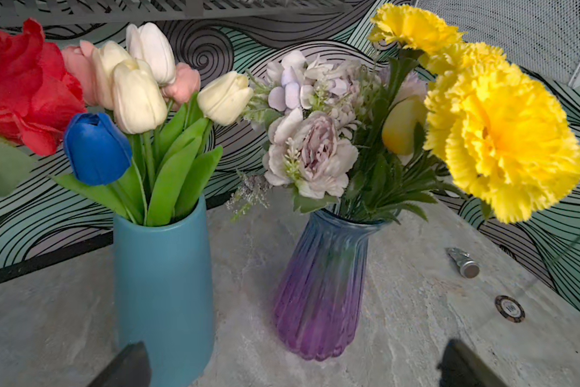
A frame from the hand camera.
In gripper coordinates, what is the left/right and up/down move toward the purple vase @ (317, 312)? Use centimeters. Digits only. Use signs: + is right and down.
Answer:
(+2.5, +23.8)
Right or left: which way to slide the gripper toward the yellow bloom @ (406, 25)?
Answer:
right
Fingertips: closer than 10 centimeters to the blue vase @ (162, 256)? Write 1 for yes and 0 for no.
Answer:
0
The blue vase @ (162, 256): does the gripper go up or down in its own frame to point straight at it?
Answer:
down
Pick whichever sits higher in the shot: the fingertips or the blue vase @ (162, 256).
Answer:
the blue vase @ (162, 256)
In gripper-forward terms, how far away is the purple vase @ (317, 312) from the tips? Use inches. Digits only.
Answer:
8.4
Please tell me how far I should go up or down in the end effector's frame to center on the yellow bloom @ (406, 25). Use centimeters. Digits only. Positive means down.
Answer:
-4.4
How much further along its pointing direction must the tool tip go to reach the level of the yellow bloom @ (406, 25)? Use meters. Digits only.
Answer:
0.208
